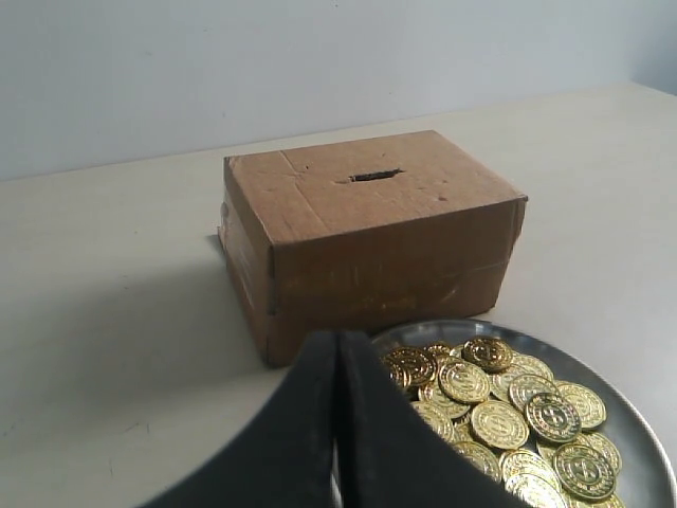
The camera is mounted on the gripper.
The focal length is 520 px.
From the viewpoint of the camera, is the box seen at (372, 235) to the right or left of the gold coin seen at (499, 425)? left
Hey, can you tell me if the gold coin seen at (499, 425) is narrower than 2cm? no
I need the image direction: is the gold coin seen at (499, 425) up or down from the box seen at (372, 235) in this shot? down
